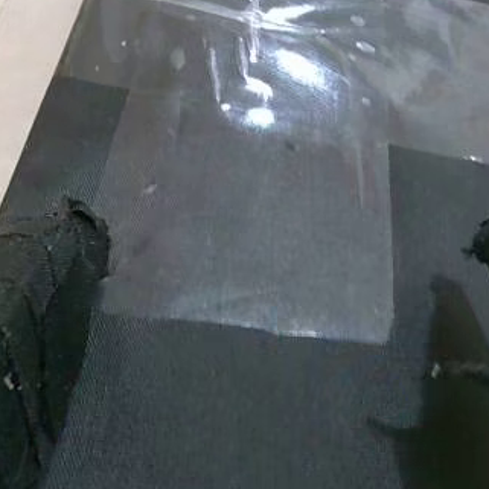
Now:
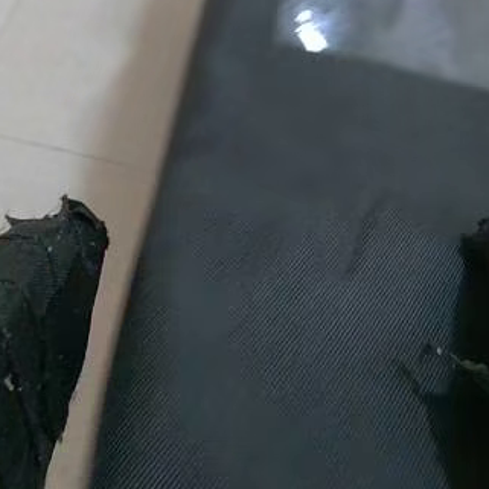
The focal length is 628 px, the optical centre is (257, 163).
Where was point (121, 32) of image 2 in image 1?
hidden
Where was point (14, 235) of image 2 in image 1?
on the gripper
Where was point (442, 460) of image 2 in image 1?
on the gripper
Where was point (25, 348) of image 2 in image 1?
on the gripper
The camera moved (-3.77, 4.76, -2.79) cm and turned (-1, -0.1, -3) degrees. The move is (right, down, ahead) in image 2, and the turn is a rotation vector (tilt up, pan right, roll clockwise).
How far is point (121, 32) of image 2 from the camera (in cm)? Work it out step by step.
In image 1: hidden, so can't triangulate
Depth by eye ~ 98.6 cm
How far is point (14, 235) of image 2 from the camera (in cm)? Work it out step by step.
In image 1: it moves with the camera, so can't triangulate
Depth by eye ~ 8.7 cm
